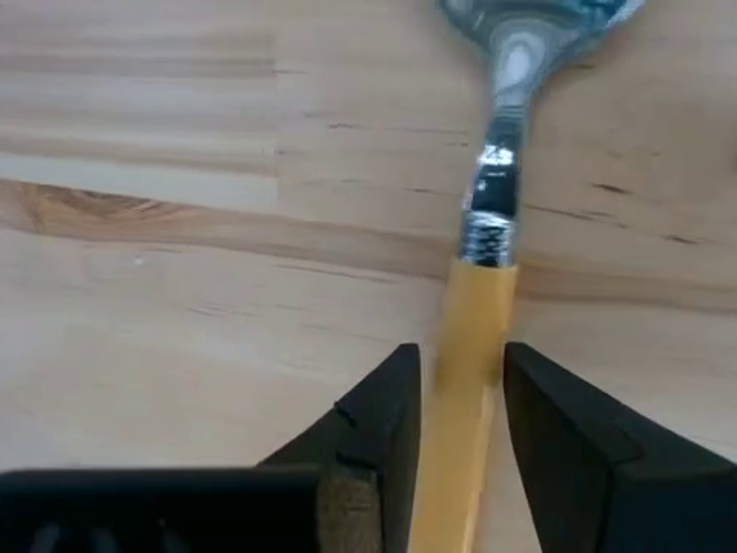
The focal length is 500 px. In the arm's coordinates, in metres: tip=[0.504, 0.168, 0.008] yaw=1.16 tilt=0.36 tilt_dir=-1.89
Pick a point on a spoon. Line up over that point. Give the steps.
Spoon: pixel (487, 201)
Going straight down, the gripper lands at: (469, 360)
Gap right in the picture ≈ 0.002 m
Gap up in the picture ≈ 0.036 m
Picture right, in the arm's axes = (cos(yaw), sin(yaw)) = (cos(1.16), sin(1.16)) = (0.399, 0.917)
Picture up, in the arm's axes = (-sin(yaw), cos(yaw)) = (-0.917, 0.399)
Move = gap right × picture right + gap up × picture up = 0.002 × (0.399, 0.917) + 0.036 × (-0.917, 0.399) = (-0.032, 0.016) m
Target = tip + move = (0.504, 0.168) + (-0.032, 0.016) = (0.472, 0.184) m
Distance to move = √((-0.032)² + 0.016²) = 0.036 m
Lined up before the move (within 0.02 m)? 0.036 ≥ 0.02, so no
